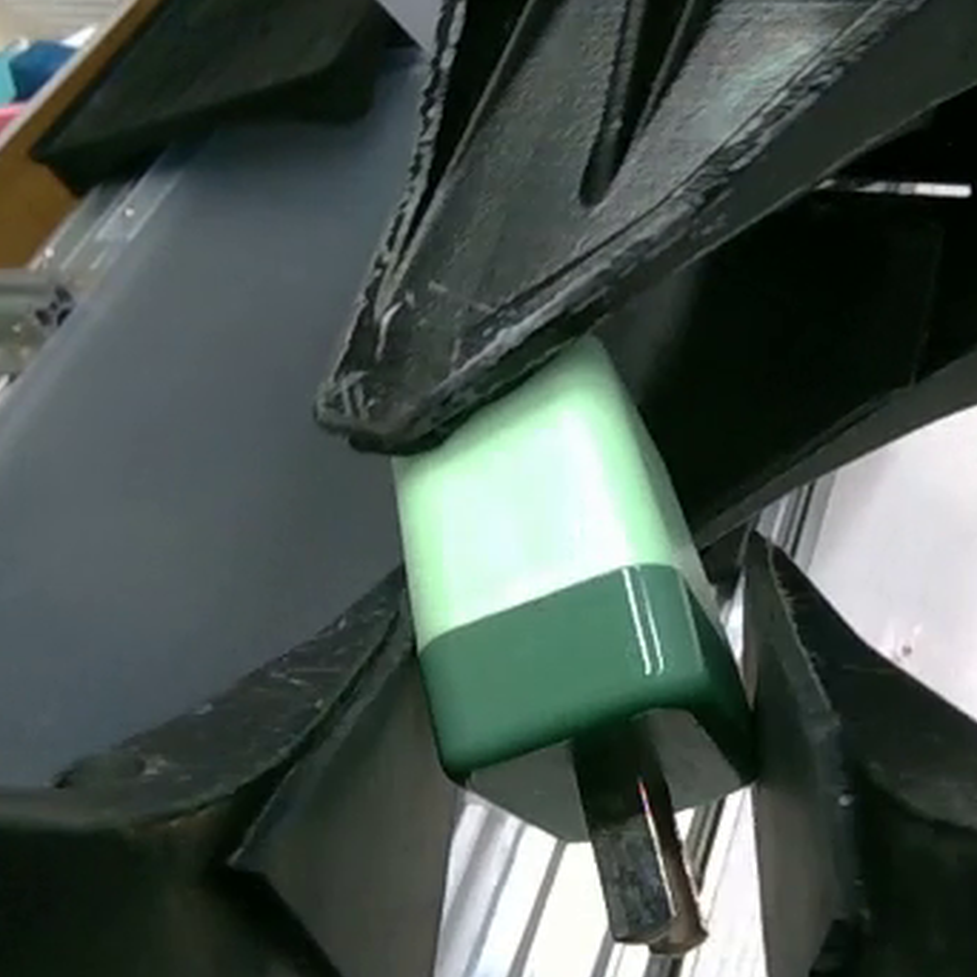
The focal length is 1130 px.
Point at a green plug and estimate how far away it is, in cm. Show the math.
Location: (578, 658)
Endpoints: (489, 406), (665, 949)
Size in the image = √((665 − 489)² + (949 − 406)²) = 571 px
Actual size ≈ 5.5 cm
Depth = focal length × actual size / size in the image = 1130 × 5.5 / 571 = 10.9 cm
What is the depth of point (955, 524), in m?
0.442
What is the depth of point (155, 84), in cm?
83.2
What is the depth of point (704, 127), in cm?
11.8
